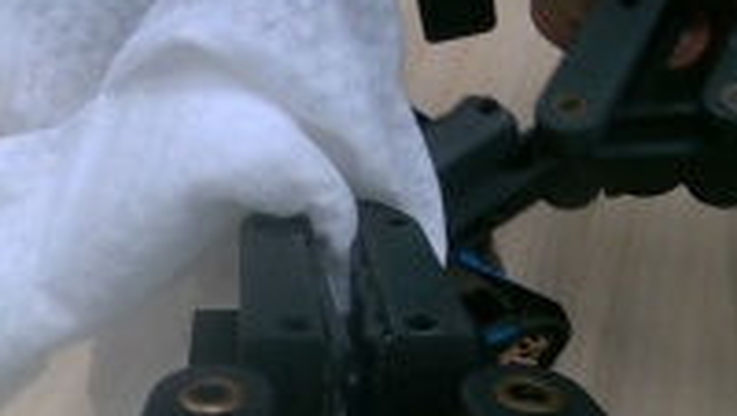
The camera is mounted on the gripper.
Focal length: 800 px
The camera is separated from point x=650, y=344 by 26.9 cm.
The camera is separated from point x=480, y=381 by 7.4 cm.
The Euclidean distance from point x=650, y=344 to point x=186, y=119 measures 21.1 cm.
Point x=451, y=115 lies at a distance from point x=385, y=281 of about 4.7 cm.
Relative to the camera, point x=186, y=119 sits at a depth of 9.7 cm.
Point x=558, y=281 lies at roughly 27.5 cm from the camera.
